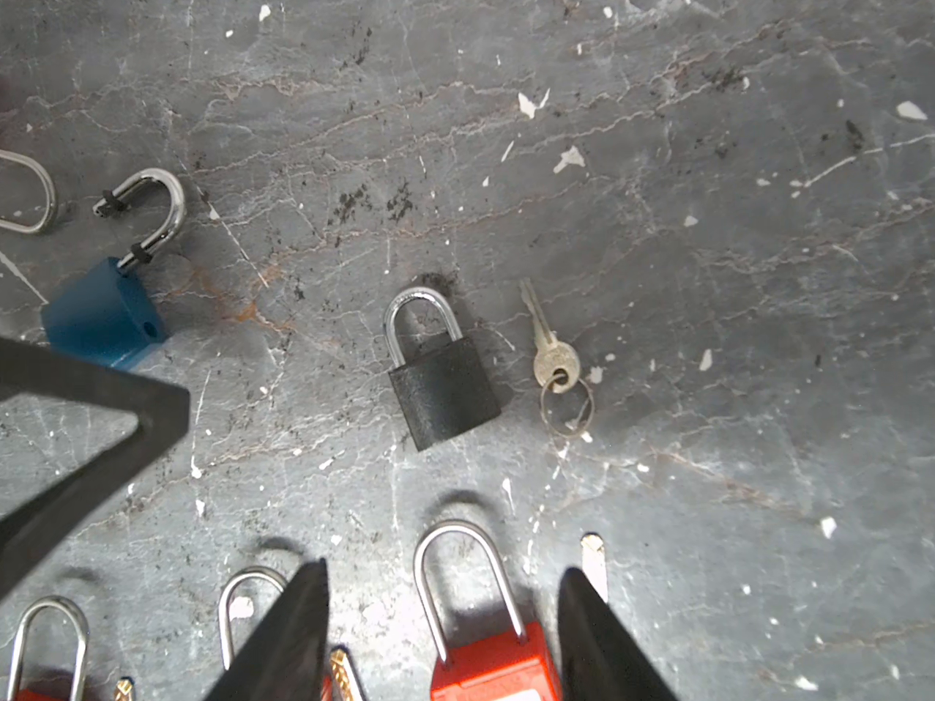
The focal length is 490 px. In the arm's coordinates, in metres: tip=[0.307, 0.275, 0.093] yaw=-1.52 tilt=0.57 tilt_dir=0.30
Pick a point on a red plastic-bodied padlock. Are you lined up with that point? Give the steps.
Red plastic-bodied padlock: pixel (494, 689)
Spot straight below the gripper: (473, 477)
Gap right in the picture ≈ 0.007 m
Gap up in the picture ≈ -0.055 m
Picture right, in the arm's axes = (cos(yaw), sin(yaw)) = (cos(-1.52), sin(-1.52)) = (0.051, -0.999)
Picture up, in the arm's axes = (-sin(yaw), cos(yaw)) = (0.999, 0.051)
Move = gap right × picture right + gap up × picture up = 0.007 × (0.051, -0.999) + (-0.055) × (0.999, 0.051) = (-0.055, -0.010) m
Target = tip + move = (0.307, 0.275) + (-0.055, -0.010) = (0.252, 0.265) m
Distance to move = √((-0.055)² + (-0.010)²) = 0.056 m
Lined up (within 0.02 m)? 0.056 ≥ 0.02, so no
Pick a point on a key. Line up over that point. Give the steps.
Key: pixel (343, 674)
Spot straight below the gripper: (473, 477)
Gap right in the picture ≈ -0.047 m
Gap up in the picture ≈ -0.067 m
Picture right, in the arm's axes = (cos(yaw), sin(yaw)) = (cos(-1.52), sin(-1.52)) = (0.051, -0.999)
Picture up, in the arm's axes = (-sin(yaw), cos(yaw)) = (0.999, 0.051)
Move = gap right × picture right + gap up × picture up = -0.047 × (0.051, -0.999) + (-0.067) × (0.999, 0.051) = (-0.069, 0.044) m
Target = tip + move = (0.307, 0.275) + (-0.069, 0.044) = (0.238, 0.319) m
Distance to move = √((-0.069)² + 0.044²) = 0.082 m
Lined up before the move (within 0.02 m)? 0.082 ≥ 0.02, so no
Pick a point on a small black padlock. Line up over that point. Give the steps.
Small black padlock: pixel (440, 384)
Spot straight below the gripper: (473, 477)
Gap right in the picture ≈ -0.010 m
Gap up in the picture ≈ 0.032 m
Picture right, in the arm's axes = (cos(yaw), sin(yaw)) = (cos(-1.52), sin(-1.52)) = (0.051, -0.999)
Picture up, in the arm's axes = (-sin(yaw), cos(yaw)) = (0.999, 0.051)
Move = gap right × picture right + gap up × picture up = -0.010 × (0.051, -0.999) + 0.032 × (0.999, 0.051) = (0.031, 0.012) m
Target = tip + move = (0.307, 0.275) + (0.031, 0.012) = (0.338, 0.287) m
Distance to move = √(0.031² + 0.012²) = 0.033 m
Lined up before the move (within 0.02 m)? 0.033 ≥ 0.02, so no
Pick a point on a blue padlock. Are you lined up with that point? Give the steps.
Blue padlock: pixel (103, 327)
Spot straight below the gripper: (473, 477)
Gap right in the picture ≈ -0.136 m
Gap up in the picture ≈ 0.051 m
Picture right, in the arm's axes = (cos(yaw), sin(yaw)) = (cos(-1.52), sin(-1.52)) = (0.051, -0.999)
Picture up, in the arm's axes = (-sin(yaw), cos(yaw)) = (0.999, 0.051)
Move = gap right × picture right + gap up × picture up = -0.136 × (0.051, -0.999) + 0.051 × (0.999, 0.051) = (0.044, 0.138) m
Target = tip + move = (0.307, 0.275) + (0.044, 0.138) = (0.351, 0.413) m
Distance to move = √(0.044² + 0.138²) = 0.145 m
Lined up (within 0.02 m)? 0.145 ≥ 0.02, so no
